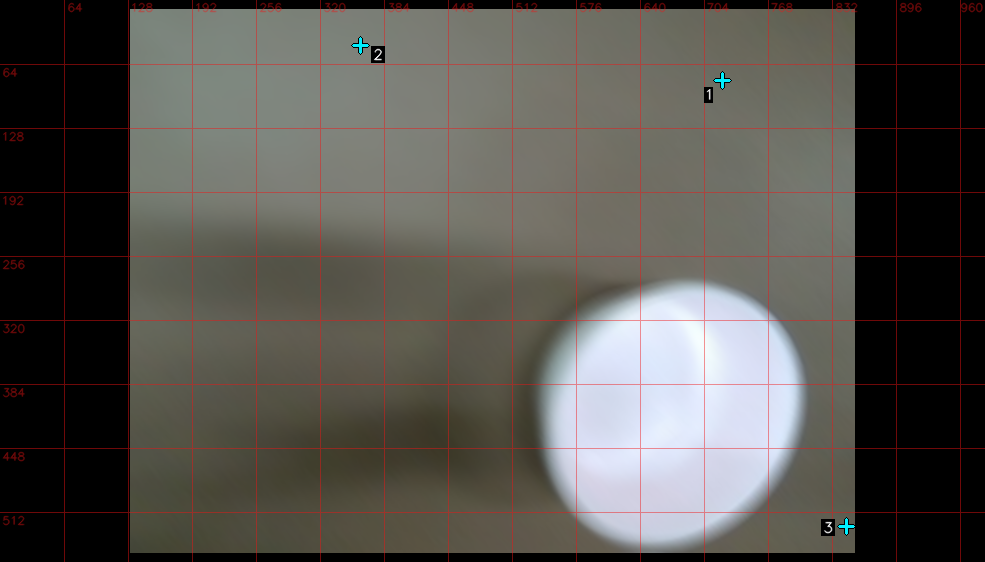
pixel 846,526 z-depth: 42.7 cm
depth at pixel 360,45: 31.1 cm
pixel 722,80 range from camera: 35.7 cm
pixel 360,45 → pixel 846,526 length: 38.5 cm
